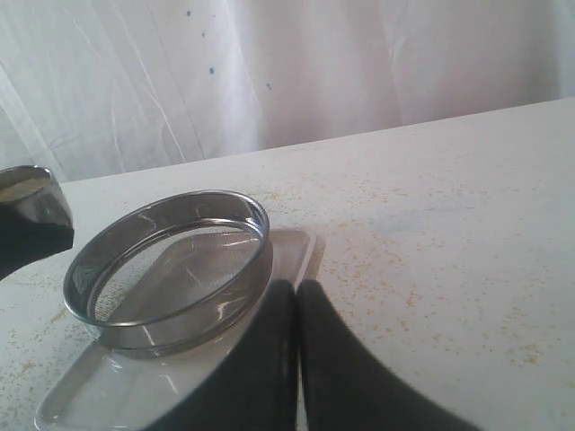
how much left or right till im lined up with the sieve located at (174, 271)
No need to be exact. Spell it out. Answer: left by twelve centimetres
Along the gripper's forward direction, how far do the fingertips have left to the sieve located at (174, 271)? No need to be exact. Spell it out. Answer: thirty-four centimetres
